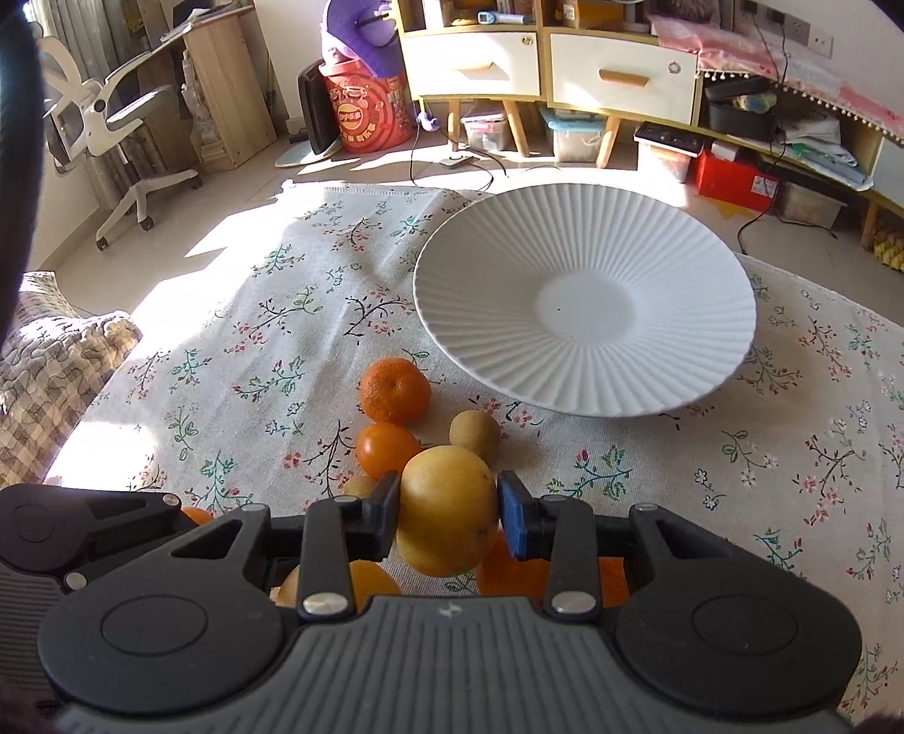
(1) In a nearest-first ordering of the smooth orange fruit near (x=394, y=390) and the yellow-green fruit near (x=447, y=511) by distance from the camera, would placing the yellow-green fruit near (x=447, y=511) first be wrong or correct?
(A) wrong
(B) correct
Solution: (B)
(2) Suppose a haze effect is added that grows stronger toward the bottom of the picture; which of the smooth orange fruit near (x=394, y=390) or the yellow-green fruit near (x=447, y=511) looks hazier?
(A) the yellow-green fruit
(B) the smooth orange fruit
Solution: (A)
